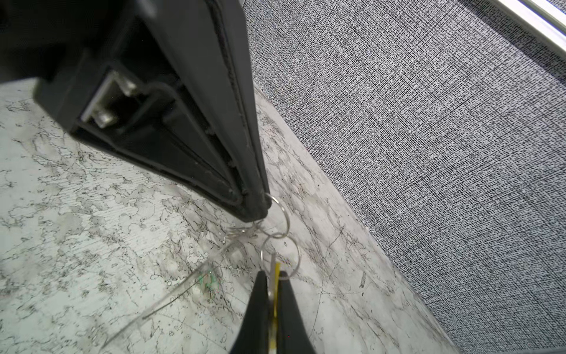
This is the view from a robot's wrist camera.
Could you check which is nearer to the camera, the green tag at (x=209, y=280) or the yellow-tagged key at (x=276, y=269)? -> the yellow-tagged key
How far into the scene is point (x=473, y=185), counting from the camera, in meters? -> 0.439 meters
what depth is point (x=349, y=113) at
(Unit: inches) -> 22.6 inches
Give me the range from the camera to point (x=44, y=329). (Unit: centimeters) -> 17.6 centimeters
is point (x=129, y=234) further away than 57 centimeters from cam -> no
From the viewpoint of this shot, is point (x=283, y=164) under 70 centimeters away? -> yes
